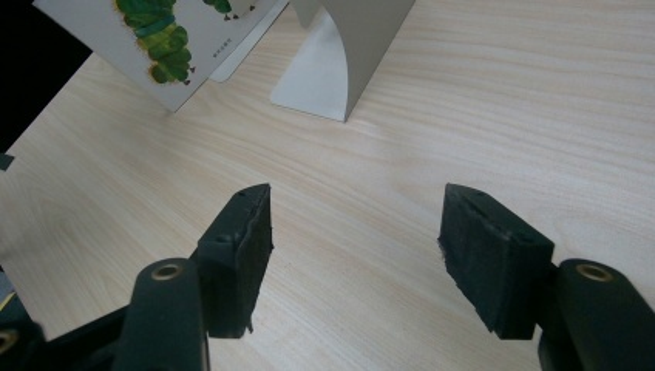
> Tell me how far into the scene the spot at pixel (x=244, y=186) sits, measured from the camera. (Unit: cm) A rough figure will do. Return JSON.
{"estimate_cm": 27}
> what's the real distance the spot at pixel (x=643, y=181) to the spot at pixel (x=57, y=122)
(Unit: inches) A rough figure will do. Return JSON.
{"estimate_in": 23}
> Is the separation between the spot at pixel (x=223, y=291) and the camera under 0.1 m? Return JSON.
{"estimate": true}
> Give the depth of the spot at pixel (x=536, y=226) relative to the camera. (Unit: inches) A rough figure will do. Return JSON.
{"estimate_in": 7}
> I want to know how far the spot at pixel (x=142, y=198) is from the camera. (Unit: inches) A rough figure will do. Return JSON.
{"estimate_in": 12}
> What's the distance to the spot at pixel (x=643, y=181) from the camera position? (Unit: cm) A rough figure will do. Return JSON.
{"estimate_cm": 17}
